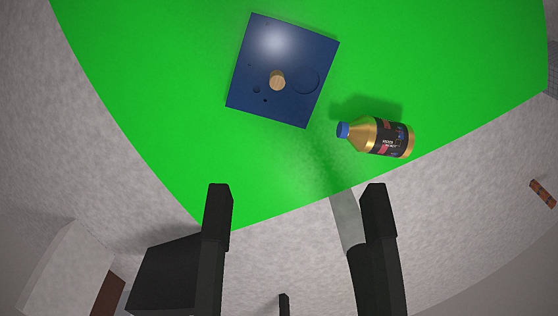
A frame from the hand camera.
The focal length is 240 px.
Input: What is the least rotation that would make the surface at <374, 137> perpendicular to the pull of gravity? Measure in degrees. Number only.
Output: 15
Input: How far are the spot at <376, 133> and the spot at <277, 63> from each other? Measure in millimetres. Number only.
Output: 203
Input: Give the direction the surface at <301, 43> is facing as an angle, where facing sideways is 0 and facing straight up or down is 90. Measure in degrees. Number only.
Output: 90
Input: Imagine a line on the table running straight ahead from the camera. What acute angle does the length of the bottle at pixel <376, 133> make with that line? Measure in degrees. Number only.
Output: 78
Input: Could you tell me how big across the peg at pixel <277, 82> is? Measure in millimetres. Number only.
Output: 24
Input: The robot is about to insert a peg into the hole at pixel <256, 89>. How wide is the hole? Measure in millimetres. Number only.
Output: 13
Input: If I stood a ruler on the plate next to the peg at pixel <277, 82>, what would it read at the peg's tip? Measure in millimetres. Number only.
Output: 45
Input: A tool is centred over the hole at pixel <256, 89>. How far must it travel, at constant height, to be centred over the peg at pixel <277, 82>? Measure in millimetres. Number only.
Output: 40
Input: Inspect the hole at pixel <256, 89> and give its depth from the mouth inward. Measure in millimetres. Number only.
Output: 6
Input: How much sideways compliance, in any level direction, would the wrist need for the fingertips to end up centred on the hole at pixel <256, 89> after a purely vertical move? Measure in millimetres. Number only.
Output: 49
